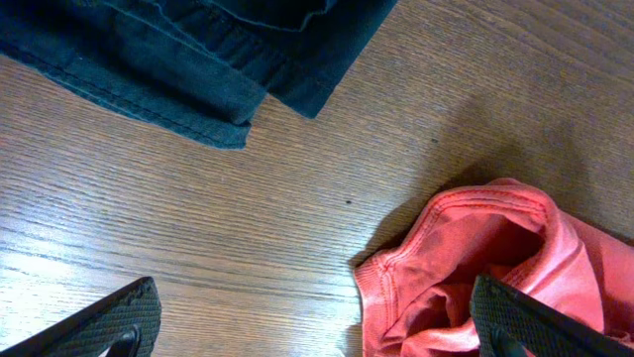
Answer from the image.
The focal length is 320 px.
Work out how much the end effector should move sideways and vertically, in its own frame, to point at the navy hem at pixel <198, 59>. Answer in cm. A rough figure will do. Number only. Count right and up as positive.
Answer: [-4, 6]
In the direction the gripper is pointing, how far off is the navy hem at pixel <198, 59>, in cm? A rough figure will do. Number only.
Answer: 4
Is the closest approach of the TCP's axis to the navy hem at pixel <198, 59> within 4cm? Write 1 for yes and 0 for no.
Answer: 0
